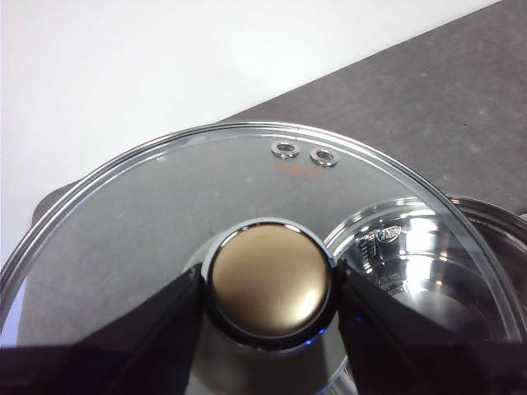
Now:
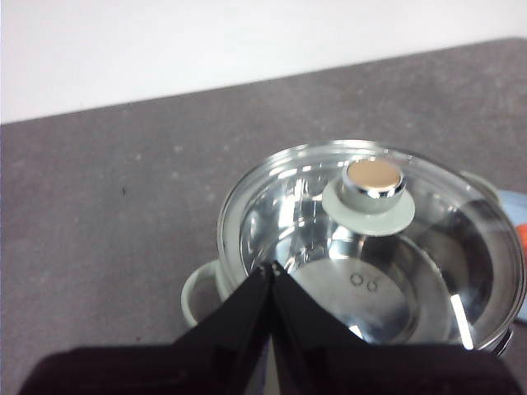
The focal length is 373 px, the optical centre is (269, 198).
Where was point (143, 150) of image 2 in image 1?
hidden
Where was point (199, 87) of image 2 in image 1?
[257, 101]
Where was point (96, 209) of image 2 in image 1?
hidden
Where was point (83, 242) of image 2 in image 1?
hidden
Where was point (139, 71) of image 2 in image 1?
[201, 101]
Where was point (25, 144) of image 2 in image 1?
hidden
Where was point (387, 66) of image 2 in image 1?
[451, 33]
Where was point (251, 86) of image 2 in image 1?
[307, 90]
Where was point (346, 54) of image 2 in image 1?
[402, 30]
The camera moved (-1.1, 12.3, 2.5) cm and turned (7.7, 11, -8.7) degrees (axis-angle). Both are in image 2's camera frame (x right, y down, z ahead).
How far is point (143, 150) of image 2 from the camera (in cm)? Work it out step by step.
Match in image 1: hidden, so can't triangulate
Estimated depth ≈ 64.3 cm
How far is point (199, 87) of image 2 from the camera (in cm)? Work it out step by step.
Match in image 1: (257, 101)
Lens distortion: small
Without the rotation = (257, 101) rotated by (-7.7, -11, 8.7) degrees = (197, 145)
Disparity in y = 145 - 87 = 58 px
Pixels from centre = 145 - 198 = -53 px
Depth = (focal length · move down - pixels from centre · move ahead) / disparity = (373 · 12.3 - (-53) · 2.5) / 58 = (4587.9 - (-132.5)) / 58 = 4720.4 / 58 = 81.4 cm
